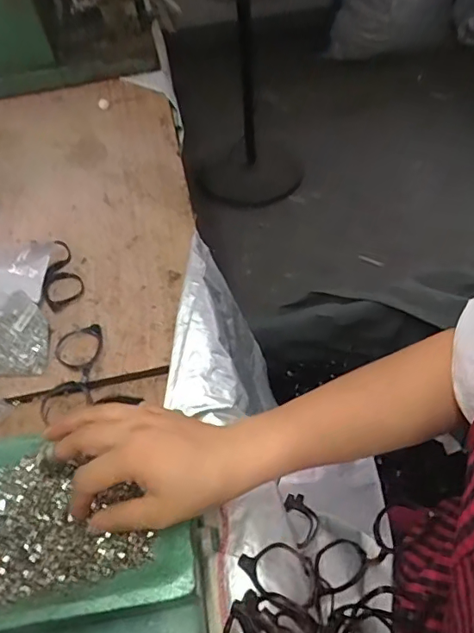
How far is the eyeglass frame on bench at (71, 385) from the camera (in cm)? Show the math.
Edges: (99, 325), (45, 423)
Real span: about 13.9 cm
Span in the image = sqrt((99 - 45)^2 + (423 - 325)^2) = 112 px
Focal length: about 500 px
Distance from the camera = focal length * real span / span in the image = 500 * 13.9 / 112 = 62.1 cm
